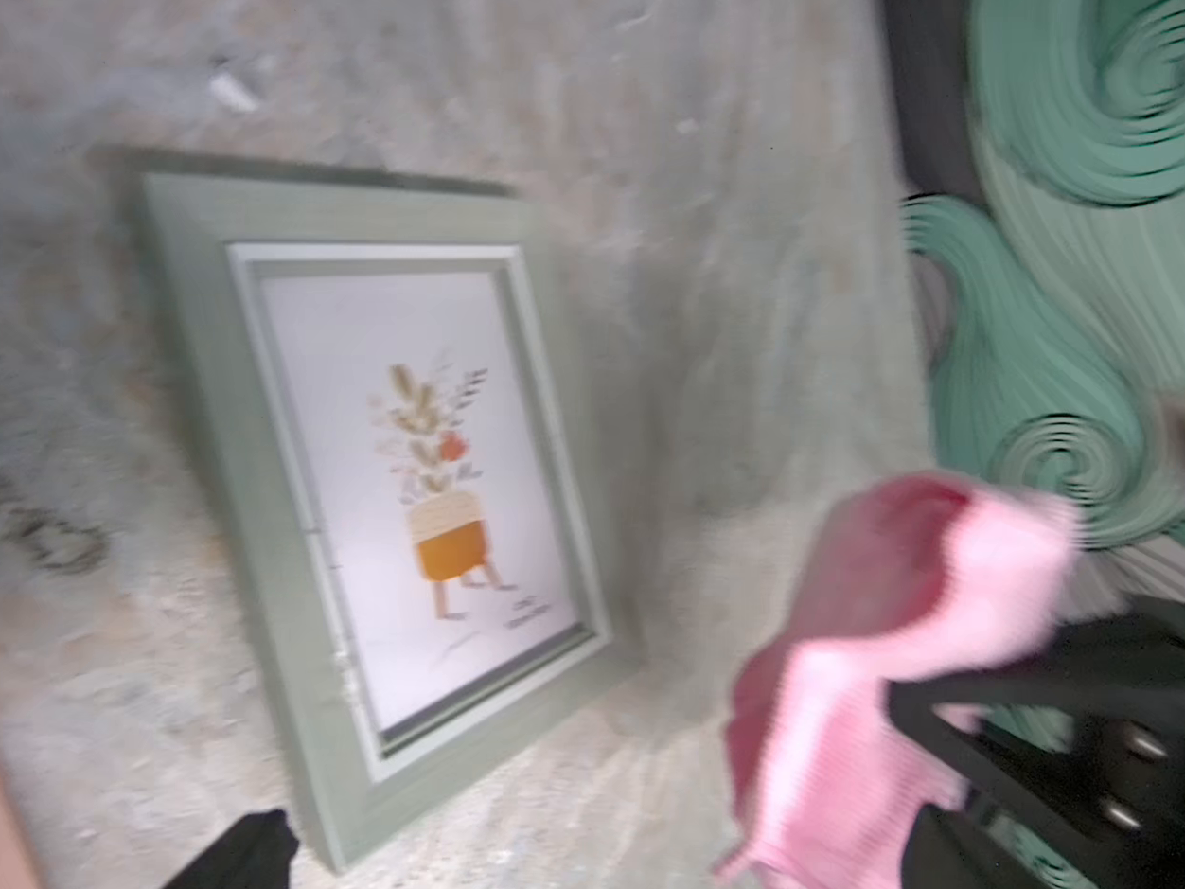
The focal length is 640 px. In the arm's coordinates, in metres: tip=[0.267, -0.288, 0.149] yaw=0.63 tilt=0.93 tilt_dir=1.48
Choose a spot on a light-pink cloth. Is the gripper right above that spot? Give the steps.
Light-pink cloth: at (878, 667)
Going straight down, the gripper lands at: (303, 711)
Error right in the image ≈ 0.122 m
Error up in the image ≈ 0.013 m
Image right, in the arm's axes = (cos(yaw), sin(yaw)) = (cos(0.63), sin(0.63)) = (0.808, 0.589)
Image up, in the arm's axes = (-sin(yaw), cos(yaw)) = (-0.589, 0.808)
Move = error right · image right + error up · image up = 0.122 · (0.808, 0.589) + 0.013 · (-0.589, 0.808) = (0.091, 0.082) m
Target = tip + move = (0.267, -0.288) + (0.091, 0.082) = (0.358, -0.206) m
Distance to move = √(0.091² + 0.082²) = 0.122 m
Lined up (within 0.02 m)? 0.122 ≥ 0.02, so no
